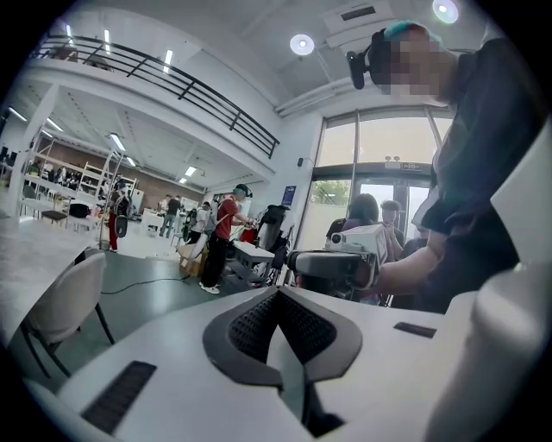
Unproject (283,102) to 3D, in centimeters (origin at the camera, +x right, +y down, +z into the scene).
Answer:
(21.0, -372.9, 326.4)

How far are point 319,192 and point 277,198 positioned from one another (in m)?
0.976

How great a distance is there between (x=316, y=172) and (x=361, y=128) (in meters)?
1.571

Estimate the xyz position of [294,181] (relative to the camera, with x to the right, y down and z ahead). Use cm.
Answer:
(40.0, -88.0, 283.3)

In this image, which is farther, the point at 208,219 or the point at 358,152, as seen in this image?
the point at 358,152

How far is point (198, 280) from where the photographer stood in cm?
183.9

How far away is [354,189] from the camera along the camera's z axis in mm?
2168

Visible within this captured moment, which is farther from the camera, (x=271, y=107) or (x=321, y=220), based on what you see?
(x=271, y=107)

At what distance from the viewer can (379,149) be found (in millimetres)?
2017

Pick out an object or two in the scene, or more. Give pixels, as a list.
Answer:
- chair [62,298]

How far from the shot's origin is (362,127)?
2.324m

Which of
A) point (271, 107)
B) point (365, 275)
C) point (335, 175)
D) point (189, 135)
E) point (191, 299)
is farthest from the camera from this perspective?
point (271, 107)

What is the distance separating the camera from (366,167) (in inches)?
80.68

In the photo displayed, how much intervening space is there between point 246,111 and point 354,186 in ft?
10.514

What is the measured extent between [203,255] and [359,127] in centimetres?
421.8

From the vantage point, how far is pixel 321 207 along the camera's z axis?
2.620 metres

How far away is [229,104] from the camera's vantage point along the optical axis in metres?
2.361

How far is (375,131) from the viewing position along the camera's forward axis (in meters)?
2.107
